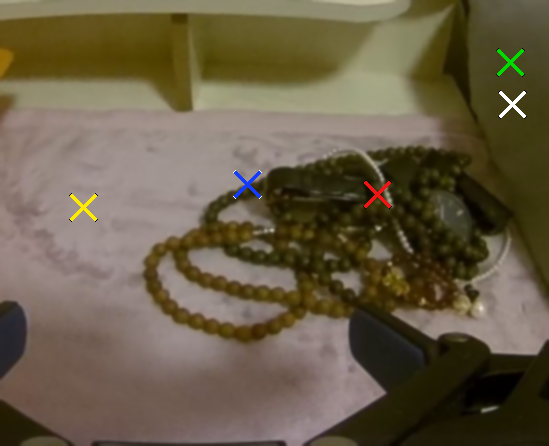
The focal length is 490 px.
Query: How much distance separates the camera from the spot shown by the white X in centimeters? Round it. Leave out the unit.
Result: 30
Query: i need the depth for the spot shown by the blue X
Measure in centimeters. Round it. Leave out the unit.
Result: 31
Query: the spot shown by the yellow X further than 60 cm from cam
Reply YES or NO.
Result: NO
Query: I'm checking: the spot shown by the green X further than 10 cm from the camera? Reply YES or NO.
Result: YES
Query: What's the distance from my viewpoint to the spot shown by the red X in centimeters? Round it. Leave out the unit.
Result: 27
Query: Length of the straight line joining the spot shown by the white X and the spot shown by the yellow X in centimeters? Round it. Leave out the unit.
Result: 29
